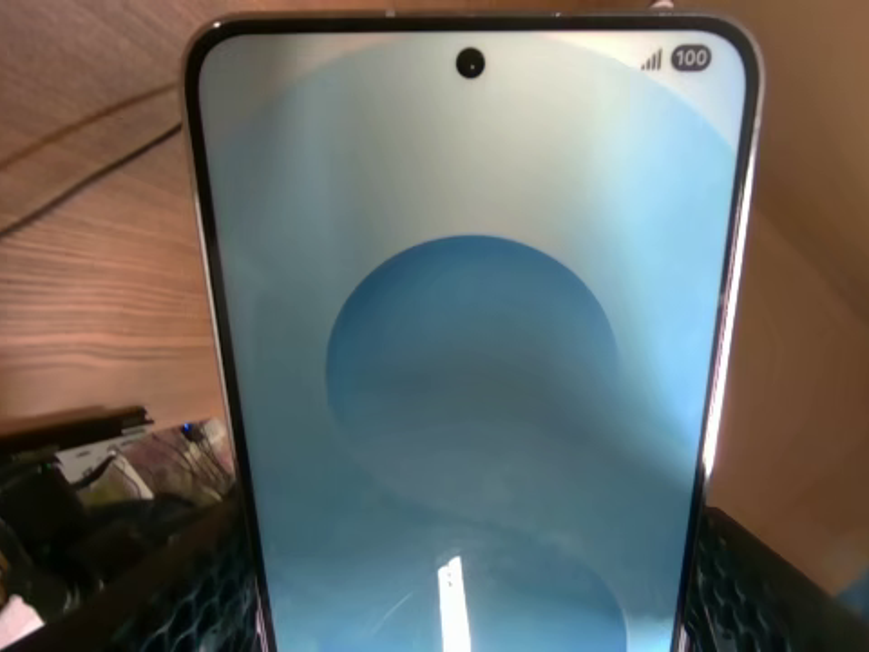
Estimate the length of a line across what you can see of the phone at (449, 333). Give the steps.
True size ≈ 6.9 cm
Endpoints: (218, 333), (728, 333)
Apparent size = 728 - 218 = 510 px
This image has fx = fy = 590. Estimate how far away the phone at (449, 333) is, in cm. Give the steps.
Distance = focal length * true size / apparent size = 590 * 6.9 / 510 = 8.0 cm
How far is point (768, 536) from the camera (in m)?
0.886
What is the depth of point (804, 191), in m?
0.731
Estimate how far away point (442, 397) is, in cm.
8.1
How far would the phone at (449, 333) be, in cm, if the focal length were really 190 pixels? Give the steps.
Distance = focal length * true size / apparent size = 190 * 6.9 / 510 = 2.6 cm
